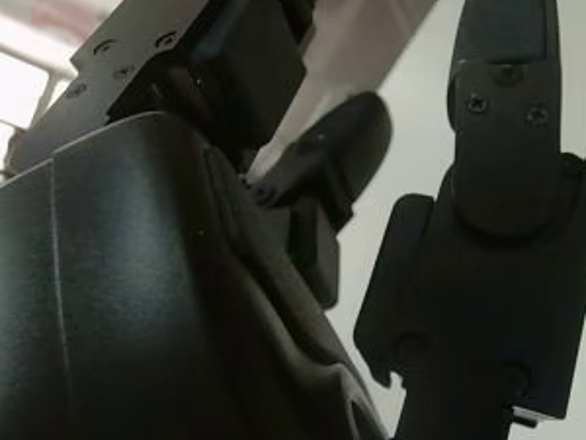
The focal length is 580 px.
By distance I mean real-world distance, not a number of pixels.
How far would I have to move to get from the spot at pixel <573, 435> to the spot at pixel <6, 71> in a straight line?
approximately 407.3 cm
Where along the depth axis is the spot at pixel <495, 202>, counting from the camera?
approximately 7.8 cm
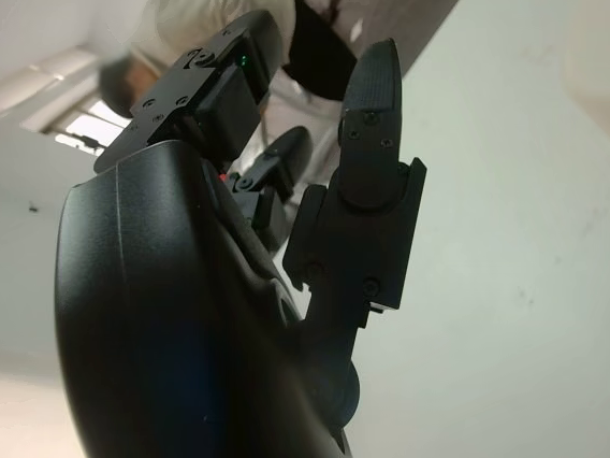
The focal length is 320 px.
How far would I have to move to get from the spot at pixel <440, 105> to the spot at pixel <547, 94> in a straight line?
approximately 11.8 cm
Where along the depth axis is the spot at pixel <37, 217>, counting from the camera?
approximately 254.8 cm
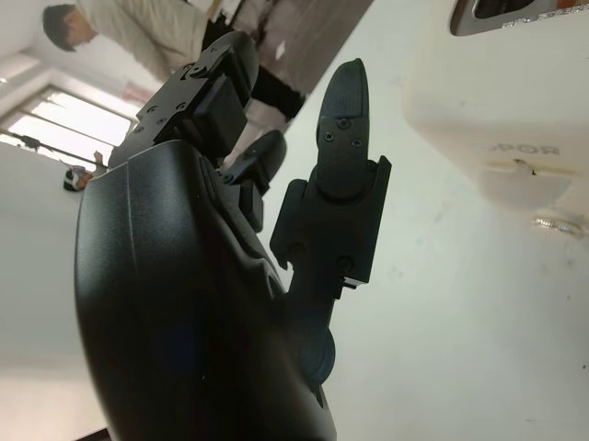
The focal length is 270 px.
How far would I have to move to get from the spot at pixel <580, 258> to the spot at pixel <444, 213> in a straight line?
approximately 9.4 cm
Where along the depth axis is the spot at pixel <546, 105>, counting from the camera?
approximately 9.4 cm
